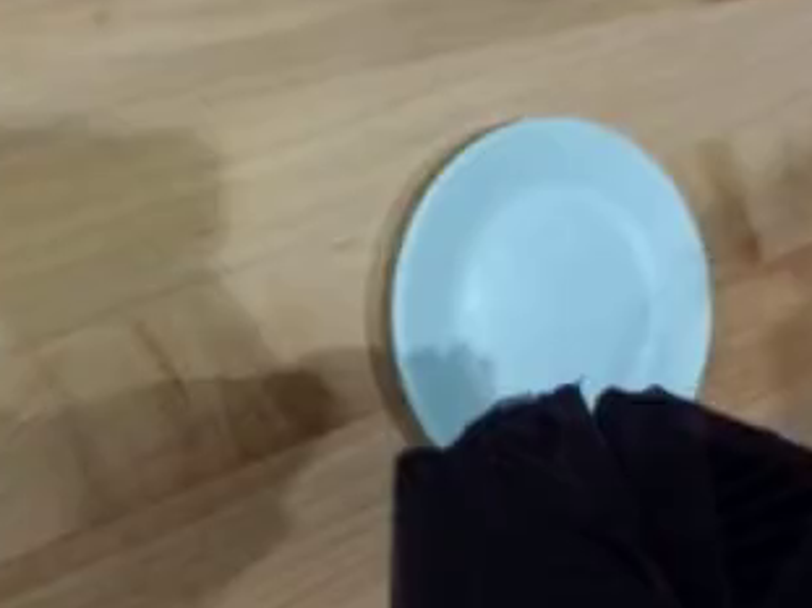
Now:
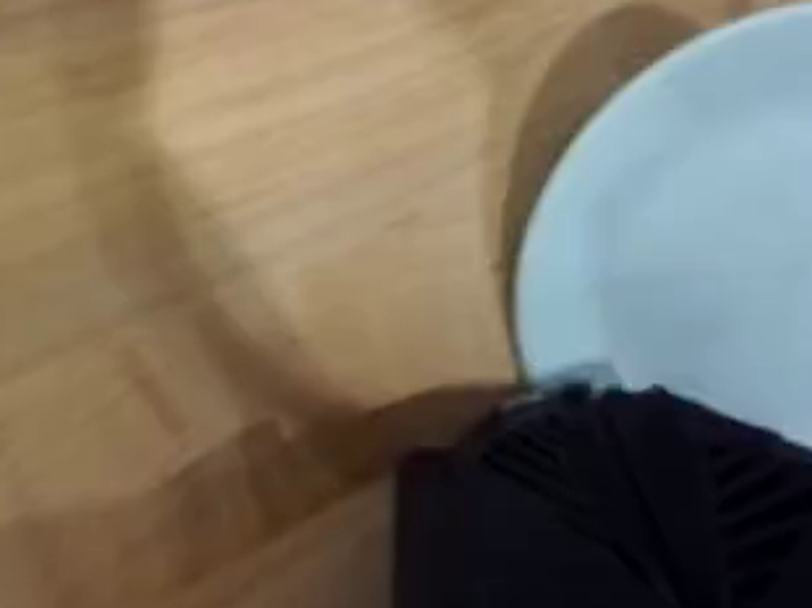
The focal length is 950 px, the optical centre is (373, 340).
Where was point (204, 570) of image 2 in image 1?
[194, 481]
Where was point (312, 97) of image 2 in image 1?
[269, 161]
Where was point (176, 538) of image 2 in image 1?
[173, 456]
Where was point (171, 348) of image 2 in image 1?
[169, 324]
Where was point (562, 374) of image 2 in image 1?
[449, 348]
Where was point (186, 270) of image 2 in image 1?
[180, 272]
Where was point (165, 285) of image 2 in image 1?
[165, 282]
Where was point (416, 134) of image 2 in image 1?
[351, 186]
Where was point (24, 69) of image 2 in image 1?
[75, 145]
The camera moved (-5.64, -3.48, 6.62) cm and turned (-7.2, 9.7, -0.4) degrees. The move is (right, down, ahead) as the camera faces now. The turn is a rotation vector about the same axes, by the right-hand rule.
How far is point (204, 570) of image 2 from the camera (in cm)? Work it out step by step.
In image 1: (194, 481)
Lens distortion: small
Without the rotation = (194, 481) rotated by (7.2, -9.7, 0.4) degrees = (22, 362)
Disparity in y = 362 − 570 = -208 px
Pixels from centre = 362 − 340 = 22 px
Depth = (focal length × move down − pixels from centre × move ahead) ÷ disparity = (950 × (-3.48) − 22 × 6.62) ÷ (-208) = (-3306 − 145.64) ÷ (-208) = -3451.64 ÷ (-208) = 16.6 cm
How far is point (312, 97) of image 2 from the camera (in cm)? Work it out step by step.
In image 1: (269, 161)
Lens distortion: small
Without the rotation = (269, 161) rotated by (7.2, -9.7, 0.4) degrees = (97, 23)
Disparity in x = 97 − 312 = -215 px
Pixels from centre = 97 − 373 = -276 px
Depth = (focal length × move right − pixels from centre × move ahead) ÷ disparity = (950 × (-5.64) − (-276) × 6.62) ÷ (-215) = (-5358 − (-1827.12)) ÷ (-215) = -3530.88 ÷ (-215) = 16.4 cm
